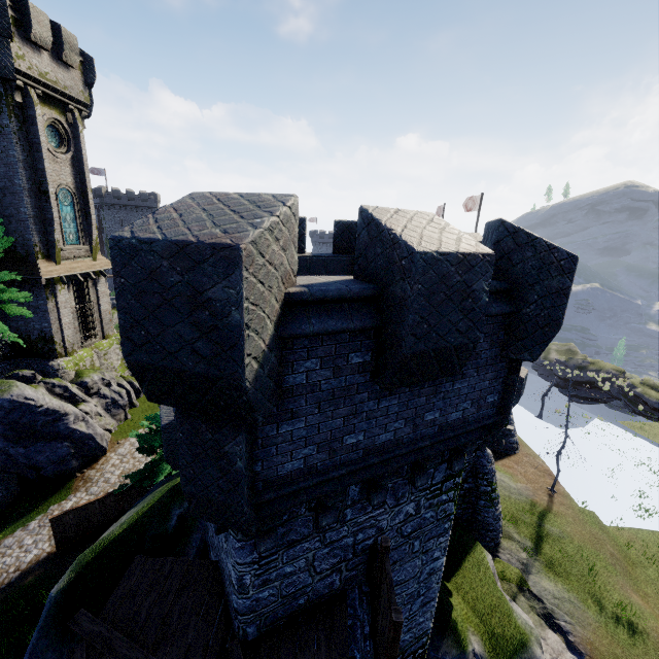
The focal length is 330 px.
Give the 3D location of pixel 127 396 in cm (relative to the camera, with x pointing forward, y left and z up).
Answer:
(2669, 1639, -546)

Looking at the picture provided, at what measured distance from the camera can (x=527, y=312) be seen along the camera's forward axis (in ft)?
17.8

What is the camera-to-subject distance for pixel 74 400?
2145cm

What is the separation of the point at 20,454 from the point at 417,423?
23.6 meters

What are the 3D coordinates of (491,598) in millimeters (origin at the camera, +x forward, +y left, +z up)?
(14219, -6998, -11619)

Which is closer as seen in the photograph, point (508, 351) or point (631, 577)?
point (508, 351)

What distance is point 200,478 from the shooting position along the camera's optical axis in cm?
391

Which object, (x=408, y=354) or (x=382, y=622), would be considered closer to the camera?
(x=408, y=354)

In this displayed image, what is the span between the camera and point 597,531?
19.3 m

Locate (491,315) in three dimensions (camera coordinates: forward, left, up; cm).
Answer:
(518, -255, 22)

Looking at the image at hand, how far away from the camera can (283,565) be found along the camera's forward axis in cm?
528

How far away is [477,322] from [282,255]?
271 cm

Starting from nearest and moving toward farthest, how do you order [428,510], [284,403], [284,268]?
[284,268] → [284,403] → [428,510]

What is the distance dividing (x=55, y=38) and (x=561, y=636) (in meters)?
41.4

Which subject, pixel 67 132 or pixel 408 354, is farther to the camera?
pixel 67 132

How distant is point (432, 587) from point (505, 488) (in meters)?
16.7

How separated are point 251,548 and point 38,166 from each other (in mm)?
26009

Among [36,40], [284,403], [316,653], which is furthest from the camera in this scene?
[36,40]

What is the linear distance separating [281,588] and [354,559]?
4.75ft

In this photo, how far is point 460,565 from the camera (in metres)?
15.3

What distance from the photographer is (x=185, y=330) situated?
296 centimetres

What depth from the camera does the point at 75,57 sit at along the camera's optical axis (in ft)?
69.6

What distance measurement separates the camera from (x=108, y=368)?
2650 cm
